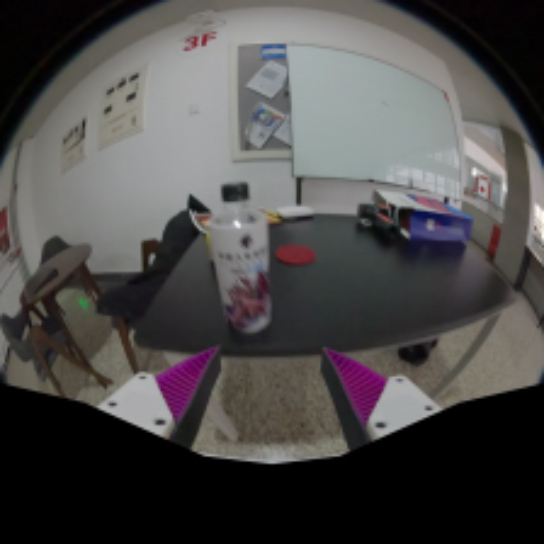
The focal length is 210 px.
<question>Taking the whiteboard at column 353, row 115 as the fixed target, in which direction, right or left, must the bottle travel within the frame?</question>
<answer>right</answer>
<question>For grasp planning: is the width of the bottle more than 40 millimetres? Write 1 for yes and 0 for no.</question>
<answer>1</answer>
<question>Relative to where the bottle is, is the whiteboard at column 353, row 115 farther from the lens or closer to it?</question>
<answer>farther</answer>
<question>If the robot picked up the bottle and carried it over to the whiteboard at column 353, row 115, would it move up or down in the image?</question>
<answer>up</answer>
